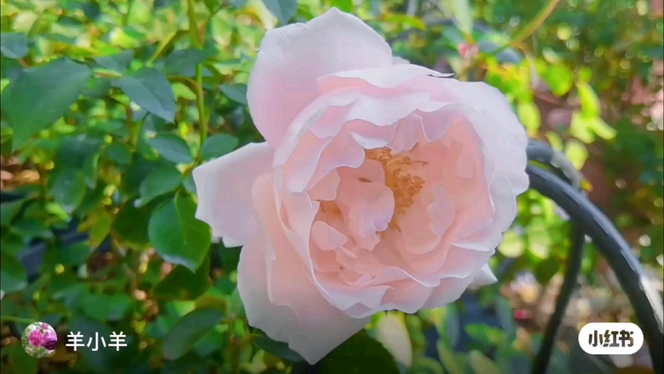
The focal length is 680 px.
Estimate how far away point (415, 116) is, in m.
0.210
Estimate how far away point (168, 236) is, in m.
0.256
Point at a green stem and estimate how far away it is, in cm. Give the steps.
Pixel: (200, 106)
Edges: (198, 63), (199, 158)
Span in pixels = √((199 − 198)² + (158 − 63)²) = 95 px
Actual span ≈ 4.0 cm
Depth = focal length × actual span ÷ span in pixels = 680 × 4.0 ÷ 95 = 28.6 cm
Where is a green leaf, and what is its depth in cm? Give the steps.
Pixel: (43, 97)
Edges: (10, 124), (82, 63)
Span in pixels = √((82 − 10)² + (124 − 63)²) = 94 px
Actual span ≈ 3.4 cm
Depth = focal length × actual span ÷ span in pixels = 680 × 3.4 ÷ 94 = 24.6 cm
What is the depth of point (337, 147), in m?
0.210
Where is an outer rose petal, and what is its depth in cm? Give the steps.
Pixel: (284, 318)
Edges: (253, 187), (327, 352)
Span in pixels = √((327 − 253)² + (352 − 187)²) = 181 px
Actual span ≈ 5.9 cm
Depth = focal length × actual span ÷ span in pixels = 680 × 5.9 ÷ 181 = 22.2 cm
